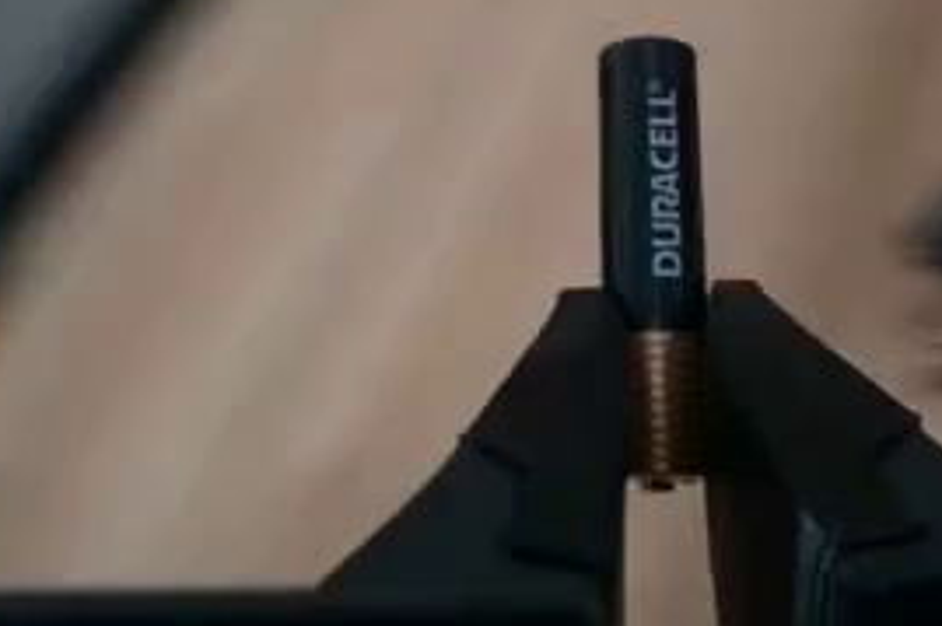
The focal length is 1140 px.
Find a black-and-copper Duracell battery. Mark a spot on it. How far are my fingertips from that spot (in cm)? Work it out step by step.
Where the fingertips would meet: at (624, 347), depth ≈ 11.0 cm
Black-and-copper Duracell battery: at (646, 68), depth ≈ 10.9 cm
Forward = object depth - fingertip depth = 10.9 - 11.0 = -0.1 cm
Right of the fingertips ≈ 0.2 cm
Down from the fingertips ≈ -2.7 cm
Straight-line distance = √(forward² + right² + down²) = √((-0.1)² + 0.2² + (-2.7)²) = 2.7 cm
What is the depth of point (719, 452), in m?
0.083
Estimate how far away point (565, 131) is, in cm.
35.7
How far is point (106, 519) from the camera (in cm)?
31.3
